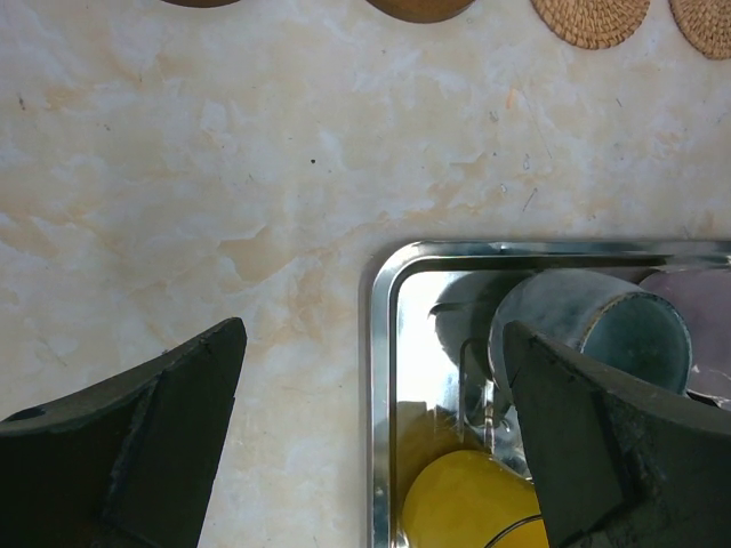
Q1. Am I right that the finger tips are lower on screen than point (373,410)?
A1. No.

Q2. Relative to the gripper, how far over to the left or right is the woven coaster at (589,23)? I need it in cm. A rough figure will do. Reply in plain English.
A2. The left-right offset of the woven coaster at (589,23) with respect to the end effector is 15 cm right.

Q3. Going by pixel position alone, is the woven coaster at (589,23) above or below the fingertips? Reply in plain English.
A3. The woven coaster at (589,23) appears above the fingertips in the photo.

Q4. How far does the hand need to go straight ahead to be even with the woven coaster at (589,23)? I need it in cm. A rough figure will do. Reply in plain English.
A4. Counting only the direction the gripper points, the woven coaster at (589,23) is ahead of the jaw tips by 25 cm.

